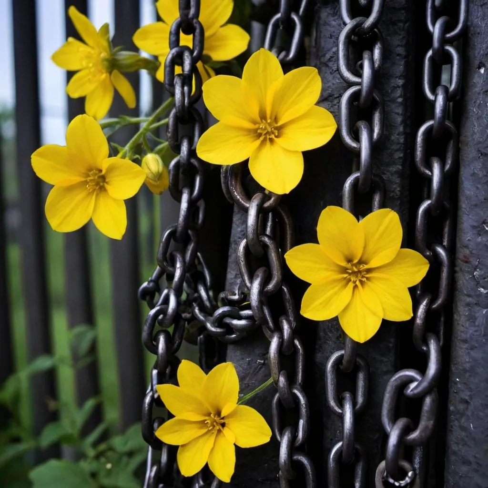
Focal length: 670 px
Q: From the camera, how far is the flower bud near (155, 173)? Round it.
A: Roughly 29 cm
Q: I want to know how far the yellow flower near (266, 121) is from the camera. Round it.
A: Roughly 28 cm
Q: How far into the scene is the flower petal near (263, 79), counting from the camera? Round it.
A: Roughly 27 cm
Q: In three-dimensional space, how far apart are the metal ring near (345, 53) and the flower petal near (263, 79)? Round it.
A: Roughly 3 cm
